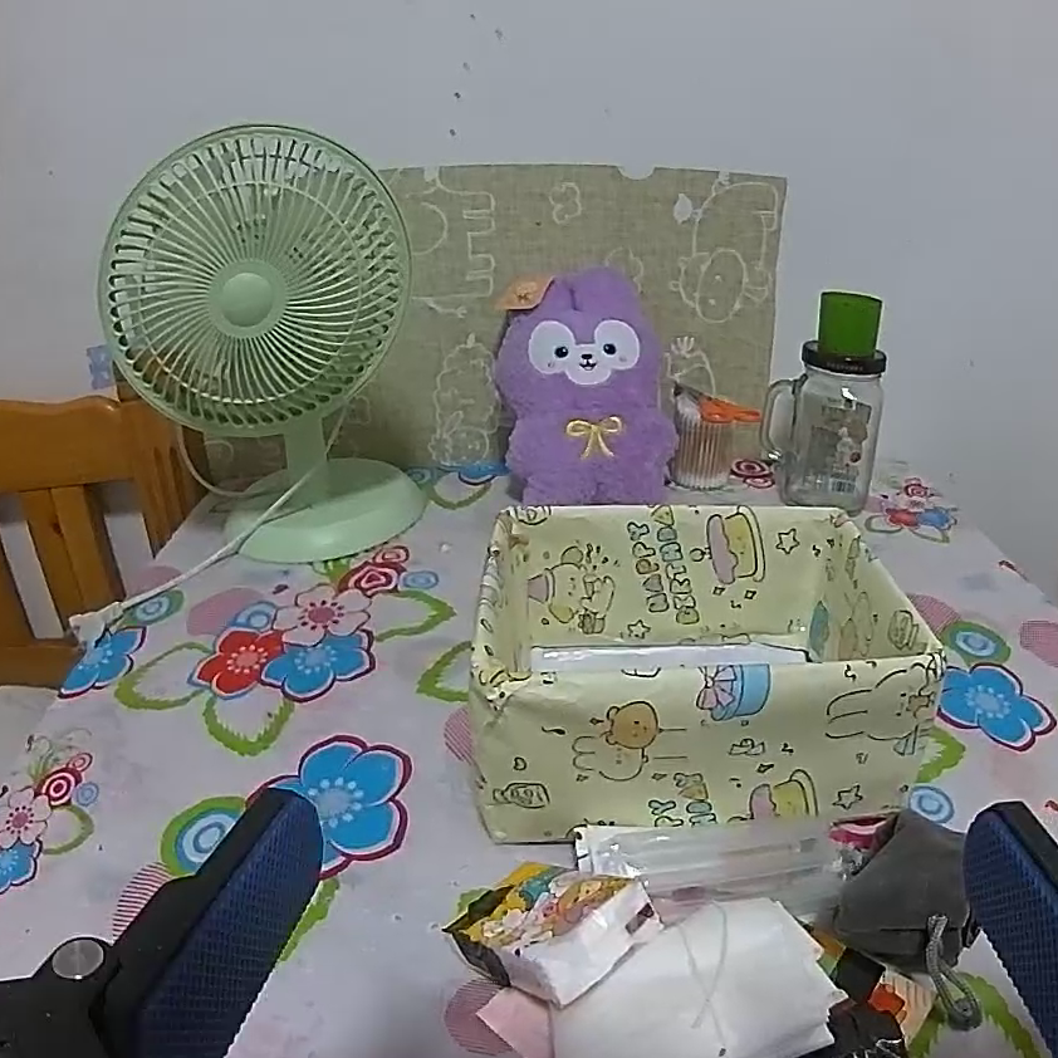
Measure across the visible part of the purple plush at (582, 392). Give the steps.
Real span ≈ 12.5 cm
Edges: (508, 404), (659, 380)
Apparent span = √((659 - 508)² + (404 - 380)²) = 153 px
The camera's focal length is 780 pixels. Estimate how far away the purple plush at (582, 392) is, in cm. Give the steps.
Distance = focal length × real span / apparent span = 780 × 12.5 / 153 = 63.7 cm
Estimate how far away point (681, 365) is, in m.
0.717
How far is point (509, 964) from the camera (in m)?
0.238
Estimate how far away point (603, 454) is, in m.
0.603
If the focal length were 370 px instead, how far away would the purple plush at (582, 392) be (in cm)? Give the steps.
Distance = focal length × real span / apparent span = 370 × 12.5 / 153 = 30.2 cm
